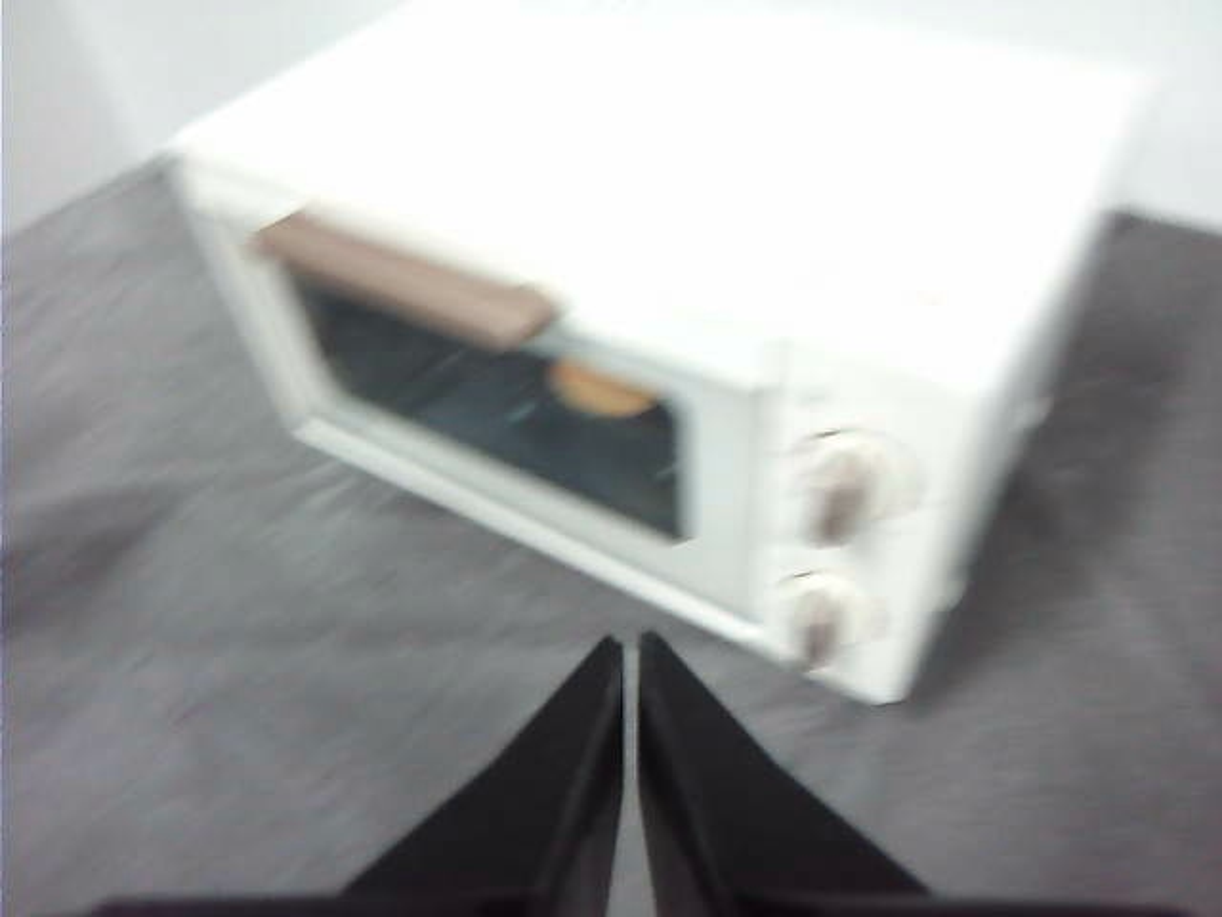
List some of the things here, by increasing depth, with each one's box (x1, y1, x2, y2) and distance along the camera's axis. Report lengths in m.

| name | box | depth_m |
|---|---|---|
| white toaster oven | [172, 4, 1142, 701] | 0.260 |
| orange round object | [548, 359, 657, 418] | 0.394 |

